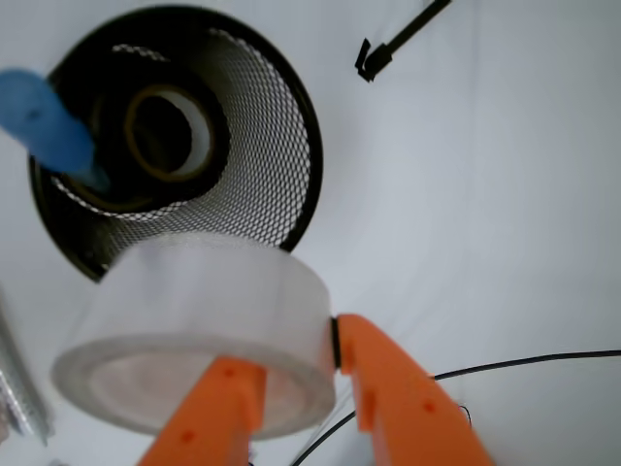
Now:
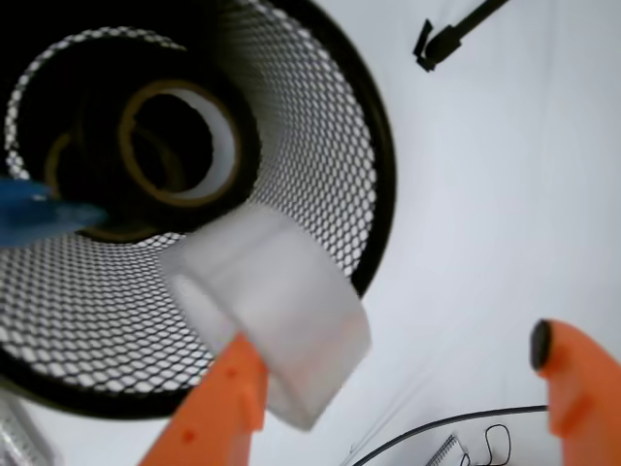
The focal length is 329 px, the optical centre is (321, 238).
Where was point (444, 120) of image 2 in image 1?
[386, 122]
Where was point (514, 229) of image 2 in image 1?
[457, 219]
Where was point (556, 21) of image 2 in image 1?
[479, 38]
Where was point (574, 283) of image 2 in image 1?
[511, 265]
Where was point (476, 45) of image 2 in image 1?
[411, 58]
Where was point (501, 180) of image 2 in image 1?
[441, 174]
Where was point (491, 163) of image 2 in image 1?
[431, 160]
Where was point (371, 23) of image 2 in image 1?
[317, 42]
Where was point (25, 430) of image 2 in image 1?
[24, 386]
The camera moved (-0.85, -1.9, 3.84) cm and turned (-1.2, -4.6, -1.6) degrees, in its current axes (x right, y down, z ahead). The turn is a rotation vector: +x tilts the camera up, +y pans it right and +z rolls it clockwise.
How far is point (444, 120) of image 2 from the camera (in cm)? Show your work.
Match in image 1: (386, 122)
Lens distortion: small
Corrected for the turn = (386, 122) rotated by (1.2, 4.6, 1.6) degrees = (418, 114)
Disparity in x = 418 − 444 = -26 px
Pixels from centre = 418 − 321 = 97 px
Depth = (focal length × move right − pixels from centre × move ahead) / disparity = (329 × (-0.85) − 97 × 3.84) / (-26) = (-279.65 − 372.48) / (-26) = -652.13 / (-26) = 25.1 cm
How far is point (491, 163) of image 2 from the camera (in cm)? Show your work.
Match in image 1: (431, 160)
Lens distortion: small
Corrected for the turn = (431, 160) rotated by (1.2, 4.6, 1.6) degrees = (464, 154)
Disparity in x = 464 − 491 = -27 px
Pixels from centre = 464 − 321 = 143 px
Depth = (focal length × move right − pixels from centre × move ahead) / disparity = (329 × (-0.85) − 143 × 3.84) / (-27) = (-279.65 − 549.12) / (-27) = -828.77 / (-27) = 30.7 cm
